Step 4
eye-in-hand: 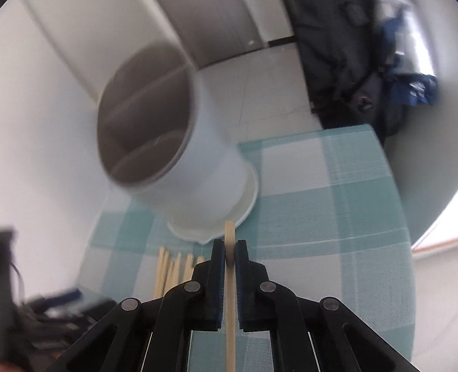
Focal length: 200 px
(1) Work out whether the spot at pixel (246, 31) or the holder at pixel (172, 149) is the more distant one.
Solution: The spot at pixel (246, 31)
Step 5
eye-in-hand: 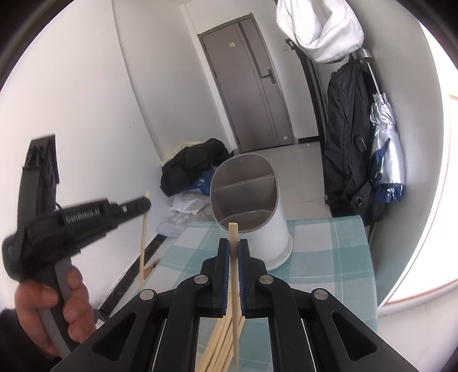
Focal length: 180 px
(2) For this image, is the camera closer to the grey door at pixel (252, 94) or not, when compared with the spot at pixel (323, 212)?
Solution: Nope
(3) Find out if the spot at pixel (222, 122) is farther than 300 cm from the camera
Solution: Nope
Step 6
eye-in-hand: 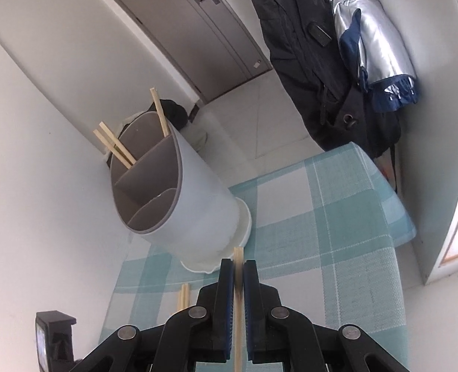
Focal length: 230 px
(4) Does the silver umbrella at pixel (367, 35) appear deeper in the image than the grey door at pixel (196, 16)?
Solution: Nope
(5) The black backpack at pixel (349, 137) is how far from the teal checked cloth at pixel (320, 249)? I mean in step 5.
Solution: ~24.3 cm
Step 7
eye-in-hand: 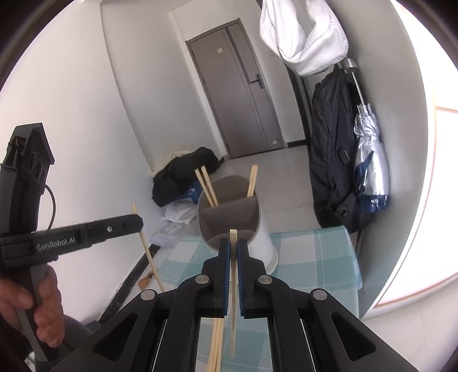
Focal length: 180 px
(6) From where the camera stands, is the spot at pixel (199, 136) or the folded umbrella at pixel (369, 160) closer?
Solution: The folded umbrella at pixel (369, 160)
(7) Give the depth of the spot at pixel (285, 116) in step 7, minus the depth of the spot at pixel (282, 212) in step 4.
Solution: 191.0 cm
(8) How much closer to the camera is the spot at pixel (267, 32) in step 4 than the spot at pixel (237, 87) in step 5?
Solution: 36.5 cm
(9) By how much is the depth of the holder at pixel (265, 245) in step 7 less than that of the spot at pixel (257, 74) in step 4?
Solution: 115.6 cm
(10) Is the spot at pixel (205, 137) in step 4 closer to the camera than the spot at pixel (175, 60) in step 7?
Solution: Yep
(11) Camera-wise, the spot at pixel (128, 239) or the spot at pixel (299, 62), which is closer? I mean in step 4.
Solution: The spot at pixel (128, 239)
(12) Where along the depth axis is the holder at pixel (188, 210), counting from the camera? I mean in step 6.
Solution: ~21.2 cm
